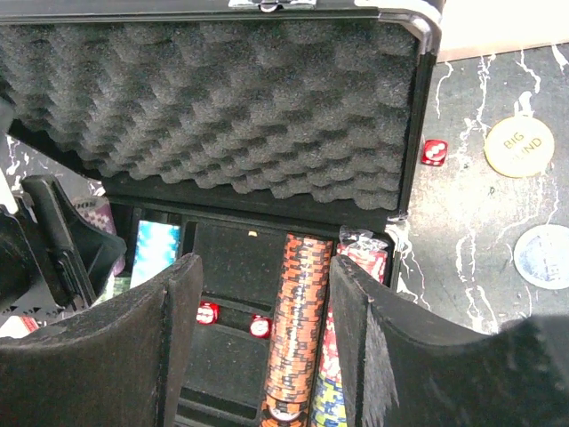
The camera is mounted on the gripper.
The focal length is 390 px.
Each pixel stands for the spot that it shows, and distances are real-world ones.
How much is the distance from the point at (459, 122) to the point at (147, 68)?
25.1 cm
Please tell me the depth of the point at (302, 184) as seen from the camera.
29.3 cm
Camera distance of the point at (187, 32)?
15.8 cm
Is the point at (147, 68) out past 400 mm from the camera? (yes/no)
no
